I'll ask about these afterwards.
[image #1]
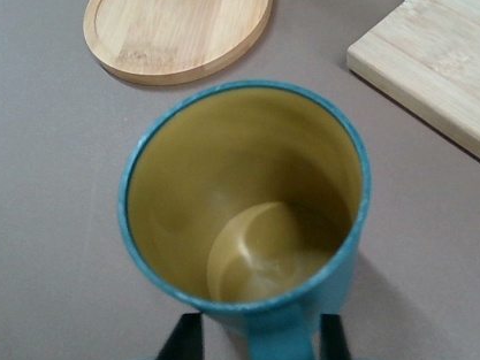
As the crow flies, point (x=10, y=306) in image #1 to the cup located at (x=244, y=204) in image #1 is 143 mm.
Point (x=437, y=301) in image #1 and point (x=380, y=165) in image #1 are 79 mm apart.
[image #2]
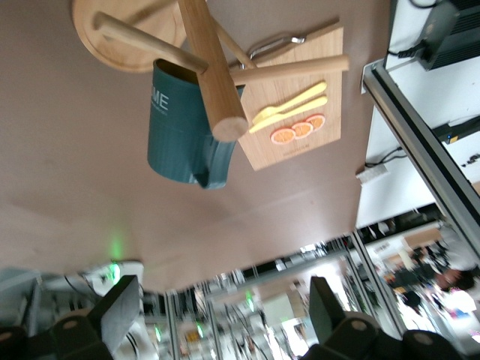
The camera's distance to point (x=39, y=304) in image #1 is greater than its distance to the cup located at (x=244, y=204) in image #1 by 37 mm.
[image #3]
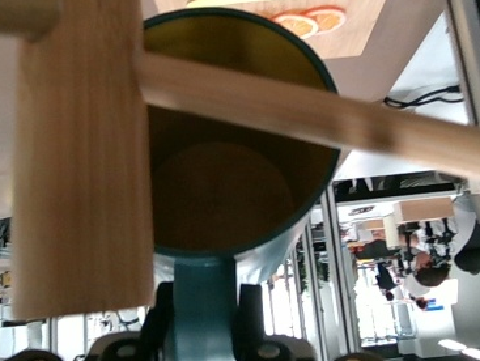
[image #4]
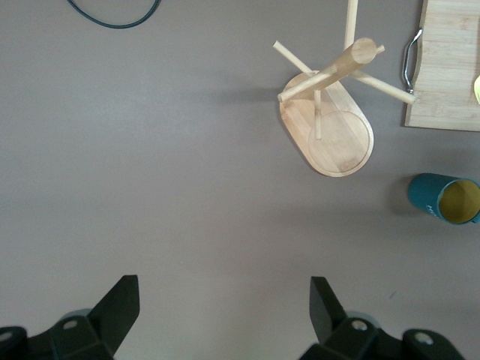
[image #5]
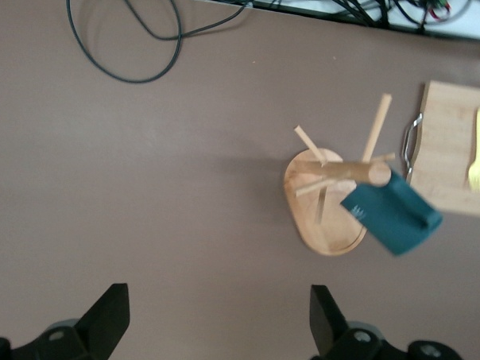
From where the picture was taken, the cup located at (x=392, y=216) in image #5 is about 360 mm away.
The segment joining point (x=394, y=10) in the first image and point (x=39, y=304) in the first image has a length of 268 mm.
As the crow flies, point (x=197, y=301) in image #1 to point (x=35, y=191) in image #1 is 202 mm.
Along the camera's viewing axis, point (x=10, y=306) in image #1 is 251 mm out.
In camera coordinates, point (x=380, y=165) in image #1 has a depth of 243 mm.
